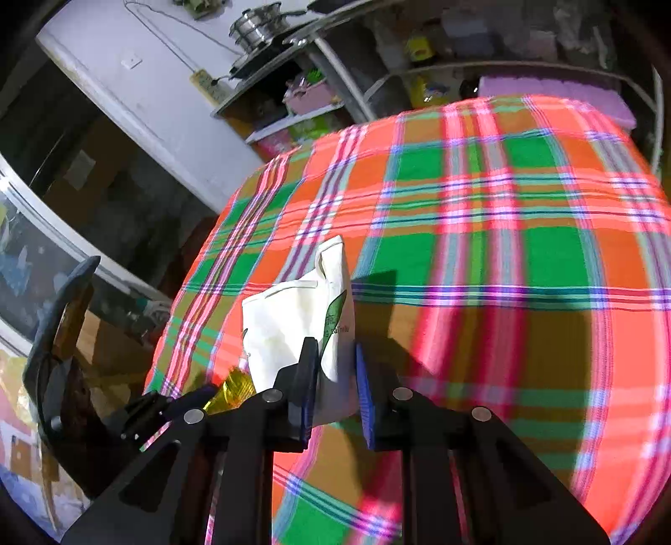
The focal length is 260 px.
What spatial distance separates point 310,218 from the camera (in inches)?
10.27

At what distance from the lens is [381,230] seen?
0.198 metres

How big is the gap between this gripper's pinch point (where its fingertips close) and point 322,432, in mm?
58

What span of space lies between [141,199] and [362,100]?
2172 mm

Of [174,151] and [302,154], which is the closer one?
[302,154]

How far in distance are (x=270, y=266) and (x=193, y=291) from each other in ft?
0.536

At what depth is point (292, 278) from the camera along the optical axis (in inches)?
8.81

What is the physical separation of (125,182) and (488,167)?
2625 millimetres

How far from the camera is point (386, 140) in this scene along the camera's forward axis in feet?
0.836

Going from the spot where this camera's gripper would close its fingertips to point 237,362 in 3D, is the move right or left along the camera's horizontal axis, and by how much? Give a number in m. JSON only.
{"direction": "left", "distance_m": 0.087}

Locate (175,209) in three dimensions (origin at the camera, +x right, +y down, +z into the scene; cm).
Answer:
(-151.3, -68.9, 205.5)

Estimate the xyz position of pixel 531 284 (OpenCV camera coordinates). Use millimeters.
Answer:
(113, 2, 116)

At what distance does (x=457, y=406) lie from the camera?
109mm

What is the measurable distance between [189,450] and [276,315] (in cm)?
9.4

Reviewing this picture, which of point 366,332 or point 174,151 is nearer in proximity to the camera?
point 366,332

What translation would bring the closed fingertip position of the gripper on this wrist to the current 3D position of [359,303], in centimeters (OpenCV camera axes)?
(1.6, -2.2, 4.4)

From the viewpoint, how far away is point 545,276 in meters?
0.112

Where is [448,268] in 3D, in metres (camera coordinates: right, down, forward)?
(0.072, -0.008, 0.152)

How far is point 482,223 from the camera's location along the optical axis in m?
0.153

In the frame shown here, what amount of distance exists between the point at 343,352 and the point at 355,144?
0.872ft

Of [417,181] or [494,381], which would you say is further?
[417,181]

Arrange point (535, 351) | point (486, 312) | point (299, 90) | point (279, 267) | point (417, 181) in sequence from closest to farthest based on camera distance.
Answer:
point (535, 351) < point (486, 312) < point (417, 181) < point (279, 267) < point (299, 90)

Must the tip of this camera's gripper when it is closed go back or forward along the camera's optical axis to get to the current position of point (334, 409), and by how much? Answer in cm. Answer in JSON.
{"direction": "back", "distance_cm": 2.1}

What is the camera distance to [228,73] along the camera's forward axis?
0.943 metres

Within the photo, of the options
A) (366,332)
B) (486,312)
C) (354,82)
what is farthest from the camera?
(354,82)

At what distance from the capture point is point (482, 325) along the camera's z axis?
4.84 inches

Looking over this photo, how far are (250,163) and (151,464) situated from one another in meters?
1.452
